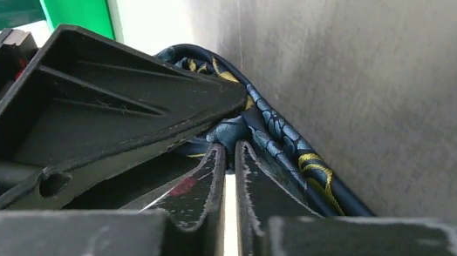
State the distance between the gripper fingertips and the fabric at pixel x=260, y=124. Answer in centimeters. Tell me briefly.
1.9 centimetres in a straight line.
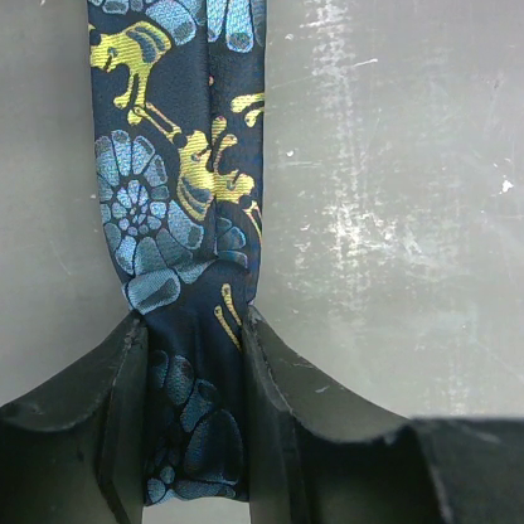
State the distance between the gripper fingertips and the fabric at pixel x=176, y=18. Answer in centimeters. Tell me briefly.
8.3 centimetres in a straight line.
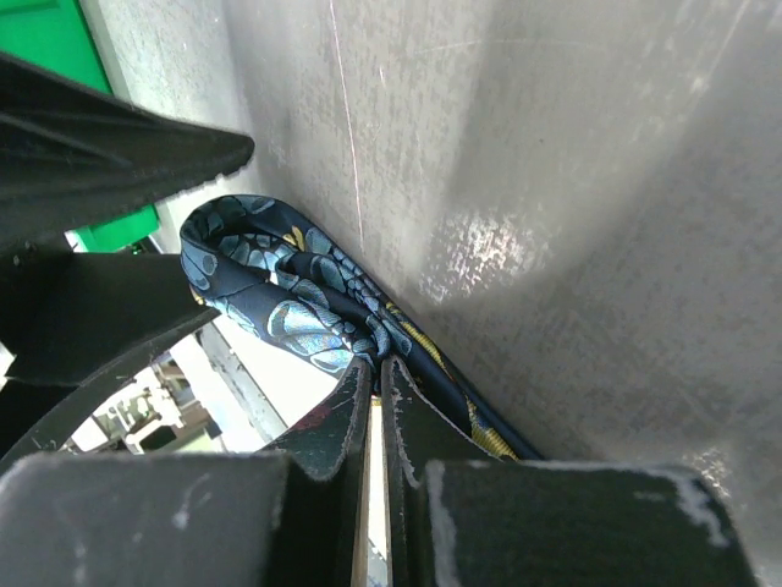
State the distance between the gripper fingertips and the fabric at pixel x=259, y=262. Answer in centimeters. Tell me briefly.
5.0 centimetres in a straight line.
